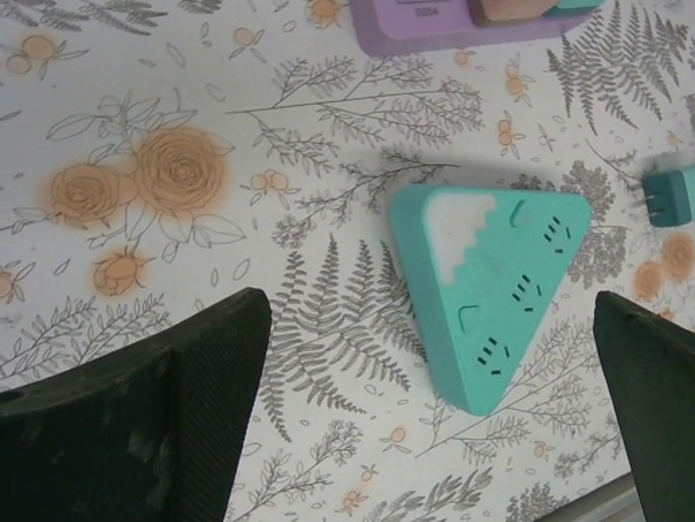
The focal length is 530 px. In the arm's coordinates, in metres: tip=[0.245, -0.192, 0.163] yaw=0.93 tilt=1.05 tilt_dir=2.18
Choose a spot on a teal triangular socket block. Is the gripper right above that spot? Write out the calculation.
Teal triangular socket block: at (492, 273)
Spot straight below the gripper: (298, 292)
Offset right in the picture ≈ 0.097 m
Offset up in the picture ≈ 0.011 m
Picture right, in the arm's axes = (cos(yaw), sin(yaw)) = (cos(0.93), sin(0.93)) = (0.598, 0.802)
Picture up, in the arm's axes = (-sin(yaw), cos(yaw)) = (-0.802, 0.598)
Move = offset right · picture right + offset up · picture up = 0.097 · (0.598, 0.802) + 0.011 · (-0.802, 0.598) = (0.049, 0.084) m
New position = tip + move = (0.245, -0.192) + (0.049, 0.084) = (0.294, -0.108) m
Length of the move = √(0.049² + 0.084²) = 0.097 m
Lined up (within 0.02 m)? 0.097 ≥ 0.02, so no
